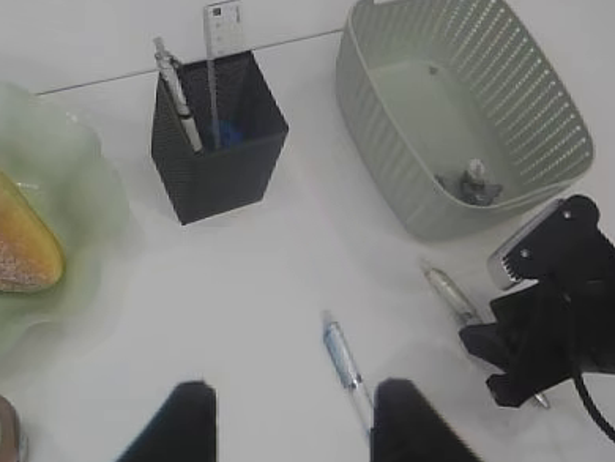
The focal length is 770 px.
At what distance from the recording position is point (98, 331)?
56.7 cm

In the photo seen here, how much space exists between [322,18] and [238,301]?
0.309 metres

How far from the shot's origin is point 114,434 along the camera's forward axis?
53.8cm

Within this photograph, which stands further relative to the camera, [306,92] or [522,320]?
[306,92]

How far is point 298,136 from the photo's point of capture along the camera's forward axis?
2.251 feet

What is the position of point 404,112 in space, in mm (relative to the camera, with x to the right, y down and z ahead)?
(90, -110, 724)

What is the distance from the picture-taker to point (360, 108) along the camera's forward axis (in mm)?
648

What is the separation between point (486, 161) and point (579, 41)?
0.205 m

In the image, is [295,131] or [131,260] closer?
[131,260]

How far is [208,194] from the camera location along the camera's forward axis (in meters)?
0.586

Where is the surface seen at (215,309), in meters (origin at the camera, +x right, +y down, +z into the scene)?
(-0.071, 0.061, 0.595)

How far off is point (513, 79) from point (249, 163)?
0.904 feet

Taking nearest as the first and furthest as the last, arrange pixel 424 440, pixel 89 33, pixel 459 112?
pixel 424 440 < pixel 89 33 < pixel 459 112

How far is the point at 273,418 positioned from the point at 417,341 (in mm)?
135

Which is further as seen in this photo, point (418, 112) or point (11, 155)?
point (418, 112)

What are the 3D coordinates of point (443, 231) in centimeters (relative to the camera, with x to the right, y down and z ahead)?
(11.2, 0.0, 63.9)

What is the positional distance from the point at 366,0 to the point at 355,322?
0.268 meters

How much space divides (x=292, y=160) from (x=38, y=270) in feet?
0.793

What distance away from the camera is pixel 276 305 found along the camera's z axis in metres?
0.609

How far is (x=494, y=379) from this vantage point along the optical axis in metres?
0.533

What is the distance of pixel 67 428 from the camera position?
0.532 m

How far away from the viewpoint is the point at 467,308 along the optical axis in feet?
2.103

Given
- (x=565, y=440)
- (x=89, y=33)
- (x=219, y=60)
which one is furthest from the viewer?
(x=89, y=33)
